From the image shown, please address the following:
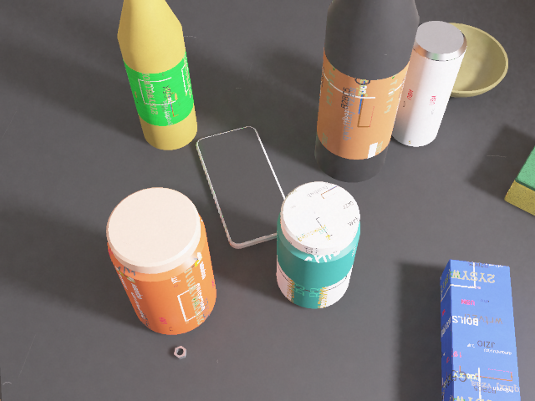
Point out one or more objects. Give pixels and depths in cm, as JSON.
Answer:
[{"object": "phone", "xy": [242, 185], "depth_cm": 63.6}]

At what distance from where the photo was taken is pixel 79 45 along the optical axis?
76.5cm

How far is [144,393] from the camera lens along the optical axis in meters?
0.53

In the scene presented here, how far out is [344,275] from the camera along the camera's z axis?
1.732 feet

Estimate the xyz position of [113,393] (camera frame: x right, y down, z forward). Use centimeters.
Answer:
(-13.2, 16.5, 52.7)

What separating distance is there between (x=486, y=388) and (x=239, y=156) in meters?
0.33

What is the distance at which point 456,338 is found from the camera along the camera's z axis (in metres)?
0.51

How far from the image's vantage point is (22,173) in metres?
0.66

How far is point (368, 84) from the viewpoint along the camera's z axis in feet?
1.73

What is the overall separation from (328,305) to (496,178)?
0.24 metres

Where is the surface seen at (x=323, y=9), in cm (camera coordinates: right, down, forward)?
(7.3, -24.6, 79.8)

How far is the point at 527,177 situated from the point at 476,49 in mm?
210

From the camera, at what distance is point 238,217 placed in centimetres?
61.4

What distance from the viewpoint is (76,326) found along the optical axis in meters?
0.56

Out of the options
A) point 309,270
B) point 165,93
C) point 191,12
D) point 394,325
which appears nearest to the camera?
point 309,270

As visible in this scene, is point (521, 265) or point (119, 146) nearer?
point (521, 265)

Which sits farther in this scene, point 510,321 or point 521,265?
point 521,265

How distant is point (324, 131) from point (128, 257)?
0.25 metres
